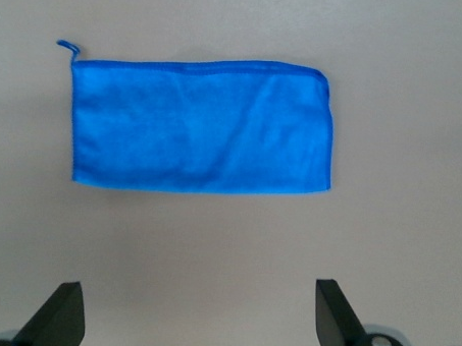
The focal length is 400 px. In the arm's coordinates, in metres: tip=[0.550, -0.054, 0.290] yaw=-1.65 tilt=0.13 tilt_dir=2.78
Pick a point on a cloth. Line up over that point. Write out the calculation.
Cloth: pixel (219, 126)
Spot straight below the gripper: (222, 136)
Error right in the image ≈ -0.004 m
Error up in the image ≈ 0.011 m
Image right, in the arm's axes = (cos(yaw), sin(yaw)) = (cos(-1.65), sin(-1.65)) = (-0.079, -0.997)
Image up, in the arm's axes = (-sin(yaw), cos(yaw)) = (0.997, -0.079)
Move = error right · image right + error up · image up = -0.004 · (-0.079, -0.997) + 0.011 · (0.997, -0.079) = (0.011, 0.003) m
Target = tip + move = (0.550, -0.054) + (0.011, 0.003) = (0.561, -0.051) m
Distance to move = √(0.011² + 0.003²) = 0.011 m
Already lined up (within 0.02 m)? 0.011 < 0.02, so yes
